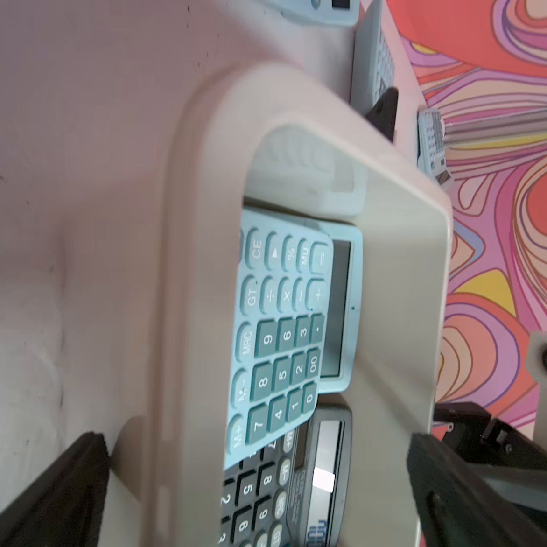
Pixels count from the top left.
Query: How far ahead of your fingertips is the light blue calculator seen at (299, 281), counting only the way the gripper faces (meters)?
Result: 0.086 m
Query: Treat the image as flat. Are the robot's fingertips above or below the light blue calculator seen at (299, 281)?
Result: Below
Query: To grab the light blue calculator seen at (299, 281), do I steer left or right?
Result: Right
